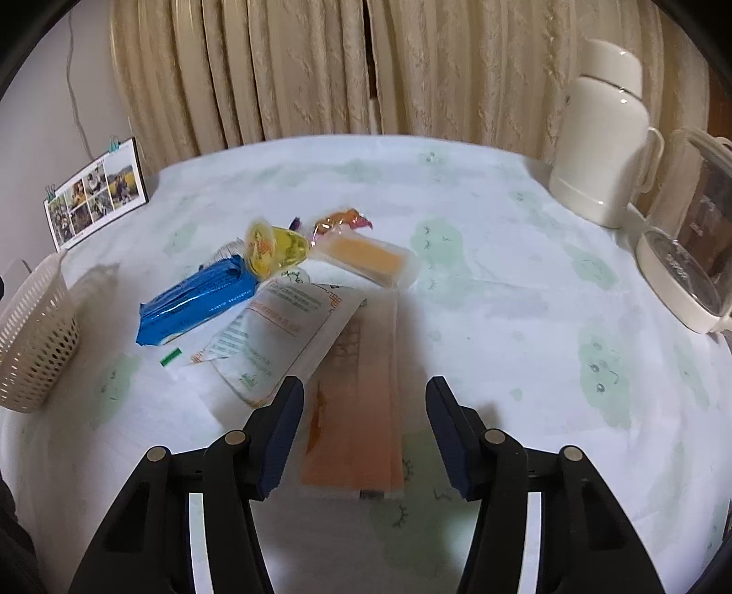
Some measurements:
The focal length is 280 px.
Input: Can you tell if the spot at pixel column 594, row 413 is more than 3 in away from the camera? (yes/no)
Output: Yes.
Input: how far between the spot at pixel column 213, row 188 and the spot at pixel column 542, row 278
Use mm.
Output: 439
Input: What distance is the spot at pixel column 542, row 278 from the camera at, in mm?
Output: 186
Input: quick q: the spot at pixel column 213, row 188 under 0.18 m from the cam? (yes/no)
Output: No.
